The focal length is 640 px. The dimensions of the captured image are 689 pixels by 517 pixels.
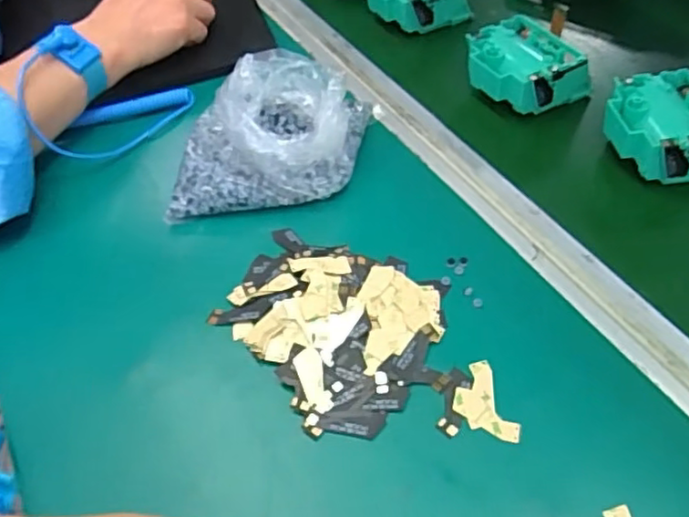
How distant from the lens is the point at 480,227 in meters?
0.406

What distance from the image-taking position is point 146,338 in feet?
1.245

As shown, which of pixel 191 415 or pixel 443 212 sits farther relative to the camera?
pixel 443 212

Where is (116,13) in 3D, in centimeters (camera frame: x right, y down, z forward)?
(-17.8, -19.1, 49.5)

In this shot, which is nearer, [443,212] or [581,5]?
[443,212]

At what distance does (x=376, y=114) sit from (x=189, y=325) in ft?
0.725

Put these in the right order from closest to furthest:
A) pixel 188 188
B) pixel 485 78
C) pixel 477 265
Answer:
pixel 477 265 < pixel 188 188 < pixel 485 78

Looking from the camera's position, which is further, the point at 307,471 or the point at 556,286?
the point at 556,286

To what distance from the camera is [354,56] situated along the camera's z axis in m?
0.558

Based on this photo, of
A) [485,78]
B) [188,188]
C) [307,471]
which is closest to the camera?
[307,471]

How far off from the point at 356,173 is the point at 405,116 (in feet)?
0.238

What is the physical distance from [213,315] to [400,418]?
0.126 meters

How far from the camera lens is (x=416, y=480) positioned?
307mm

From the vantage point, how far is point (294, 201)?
426mm

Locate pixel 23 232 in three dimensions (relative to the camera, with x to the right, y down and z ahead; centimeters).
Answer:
(-22.1, -1.8, 43.9)

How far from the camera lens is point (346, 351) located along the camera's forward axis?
0.347 metres

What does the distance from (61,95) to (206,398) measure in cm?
26.3

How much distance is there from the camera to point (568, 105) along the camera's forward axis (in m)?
0.490

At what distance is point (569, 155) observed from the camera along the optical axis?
46.8 centimetres

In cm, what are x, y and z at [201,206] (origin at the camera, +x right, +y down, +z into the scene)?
(-9.5, -3.5, 42.7)

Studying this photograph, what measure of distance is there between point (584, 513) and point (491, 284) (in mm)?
134

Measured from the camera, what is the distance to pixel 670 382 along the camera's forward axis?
32.9 centimetres

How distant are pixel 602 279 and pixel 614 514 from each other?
139 millimetres
